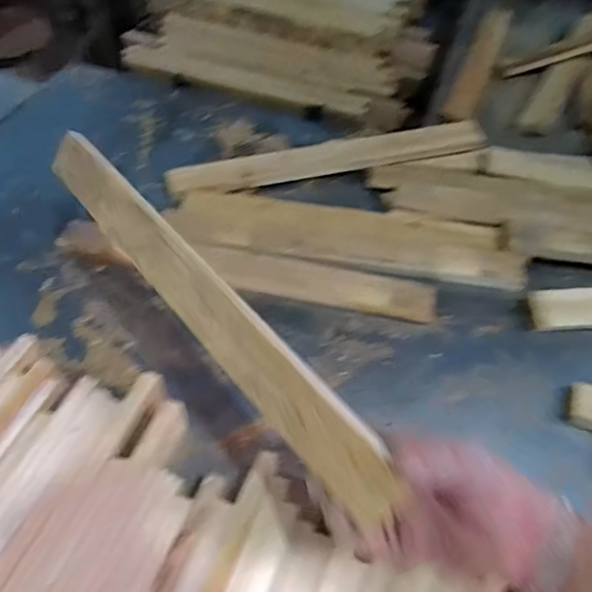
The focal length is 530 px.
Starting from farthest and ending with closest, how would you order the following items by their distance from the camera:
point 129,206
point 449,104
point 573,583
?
point 449,104, point 129,206, point 573,583

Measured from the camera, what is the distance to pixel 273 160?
2.840ft

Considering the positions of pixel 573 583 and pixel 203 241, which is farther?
pixel 203 241

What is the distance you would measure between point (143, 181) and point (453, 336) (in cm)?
52.3

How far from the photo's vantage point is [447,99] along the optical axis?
106.2cm

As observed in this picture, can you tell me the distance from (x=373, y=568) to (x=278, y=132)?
0.739 m

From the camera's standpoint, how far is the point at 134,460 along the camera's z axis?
19.97 inches

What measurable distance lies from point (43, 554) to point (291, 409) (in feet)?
0.835

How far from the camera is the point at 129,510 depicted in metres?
0.481

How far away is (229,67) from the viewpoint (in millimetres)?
1118

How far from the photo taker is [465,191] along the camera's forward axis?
0.824 metres

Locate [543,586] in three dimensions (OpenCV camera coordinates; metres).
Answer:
(0.166, 0.195, 0.359)

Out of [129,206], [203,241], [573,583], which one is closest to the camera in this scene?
[573,583]

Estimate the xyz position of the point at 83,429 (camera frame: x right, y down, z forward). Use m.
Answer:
(-0.208, 0.131, 0.523)

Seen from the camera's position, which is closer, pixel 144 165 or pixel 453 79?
pixel 144 165

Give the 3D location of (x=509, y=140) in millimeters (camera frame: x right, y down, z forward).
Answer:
(397, -290, 995)

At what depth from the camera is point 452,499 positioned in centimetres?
37.0

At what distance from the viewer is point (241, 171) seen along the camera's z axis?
2.751ft

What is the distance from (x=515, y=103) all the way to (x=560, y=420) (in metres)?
0.660

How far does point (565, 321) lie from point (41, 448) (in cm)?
63.5

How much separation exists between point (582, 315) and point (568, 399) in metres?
0.141

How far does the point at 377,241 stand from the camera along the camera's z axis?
0.762 m

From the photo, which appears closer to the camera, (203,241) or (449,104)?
(203,241)
